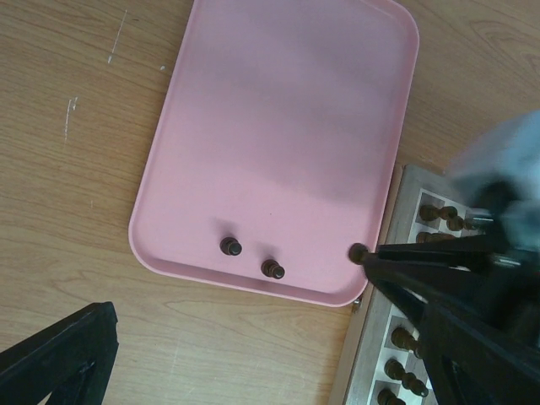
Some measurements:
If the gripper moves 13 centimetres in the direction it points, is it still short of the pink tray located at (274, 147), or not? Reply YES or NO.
YES
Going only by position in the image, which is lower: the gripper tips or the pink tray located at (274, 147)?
the gripper tips
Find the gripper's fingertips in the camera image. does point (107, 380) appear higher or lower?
lower
